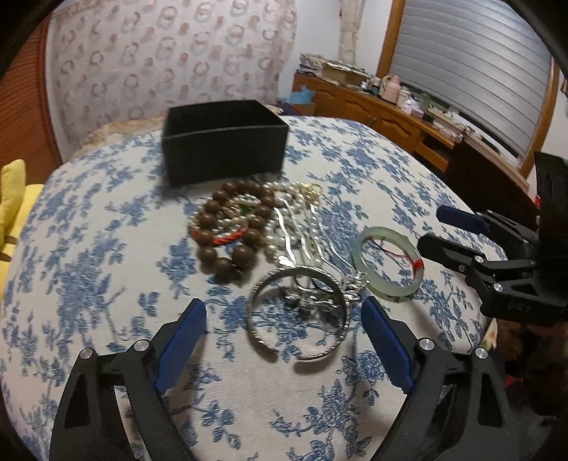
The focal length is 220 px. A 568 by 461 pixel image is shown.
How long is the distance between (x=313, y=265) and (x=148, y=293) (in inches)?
4.85

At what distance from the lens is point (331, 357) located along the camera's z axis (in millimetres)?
119

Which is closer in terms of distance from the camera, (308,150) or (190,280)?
(190,280)

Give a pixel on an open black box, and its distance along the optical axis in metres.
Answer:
[224, 142], 0.186 metres

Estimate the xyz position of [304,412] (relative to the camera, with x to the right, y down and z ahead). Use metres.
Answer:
(0.012, 0.096, 0.095)

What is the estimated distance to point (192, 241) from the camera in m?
0.162

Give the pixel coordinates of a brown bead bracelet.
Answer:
[231, 231]

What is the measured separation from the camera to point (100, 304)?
11.1cm

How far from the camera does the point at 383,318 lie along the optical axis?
0.090 metres

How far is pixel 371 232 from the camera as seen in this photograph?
197mm

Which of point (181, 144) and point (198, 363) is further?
point (181, 144)

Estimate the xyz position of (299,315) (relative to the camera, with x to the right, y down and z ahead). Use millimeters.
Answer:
(10, 48, 136)

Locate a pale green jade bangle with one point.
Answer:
[389,264]

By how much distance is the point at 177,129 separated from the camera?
0.249 metres

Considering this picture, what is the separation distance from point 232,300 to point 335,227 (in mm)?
112

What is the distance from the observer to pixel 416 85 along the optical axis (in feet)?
3.987

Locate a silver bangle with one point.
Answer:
[298,316]

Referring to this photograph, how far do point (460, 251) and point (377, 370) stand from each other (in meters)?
0.096

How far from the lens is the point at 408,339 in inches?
2.86

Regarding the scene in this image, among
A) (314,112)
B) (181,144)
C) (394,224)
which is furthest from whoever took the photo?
(314,112)

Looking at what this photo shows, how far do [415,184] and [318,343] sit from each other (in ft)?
0.959
